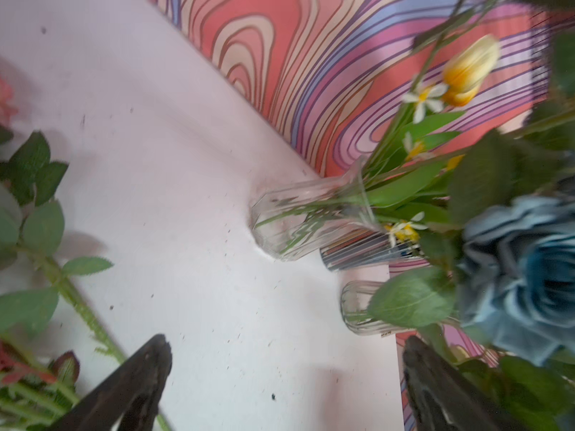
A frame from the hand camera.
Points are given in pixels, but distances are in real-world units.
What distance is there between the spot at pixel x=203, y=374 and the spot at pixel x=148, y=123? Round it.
About 28 cm apart.
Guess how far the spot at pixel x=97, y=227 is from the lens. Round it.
22 cm, roughly.
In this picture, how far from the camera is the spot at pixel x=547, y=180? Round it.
That's 12 cm.
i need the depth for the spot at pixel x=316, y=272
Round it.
I'd estimate 47 cm.
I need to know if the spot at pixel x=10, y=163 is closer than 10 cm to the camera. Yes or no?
no
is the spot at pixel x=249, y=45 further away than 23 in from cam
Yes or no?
no
